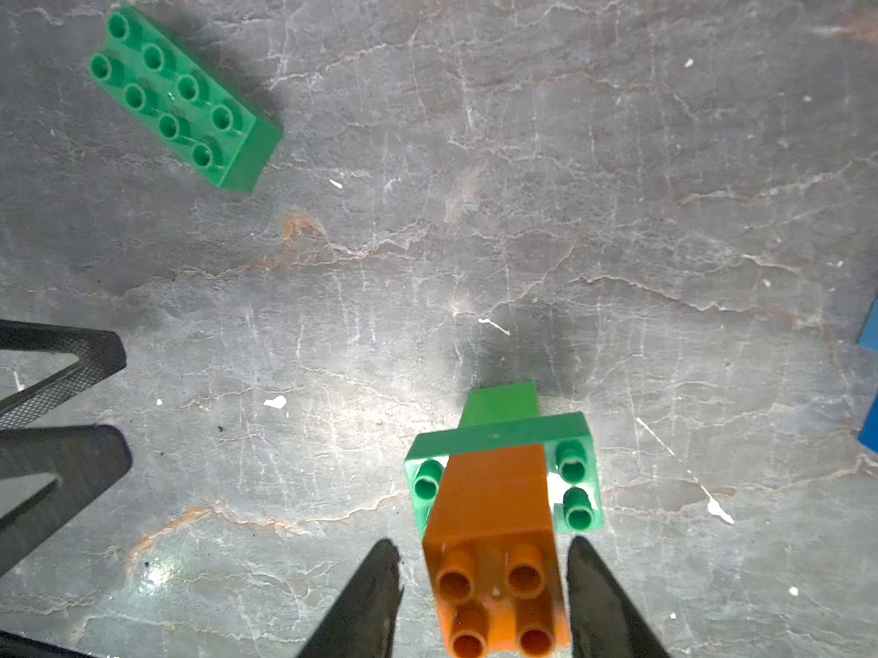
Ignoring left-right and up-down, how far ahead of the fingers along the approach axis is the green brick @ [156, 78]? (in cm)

11.4 cm

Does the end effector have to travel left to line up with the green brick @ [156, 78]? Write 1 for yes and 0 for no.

1

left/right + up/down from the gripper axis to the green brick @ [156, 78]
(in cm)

left: 12.9 cm, up: 10.2 cm

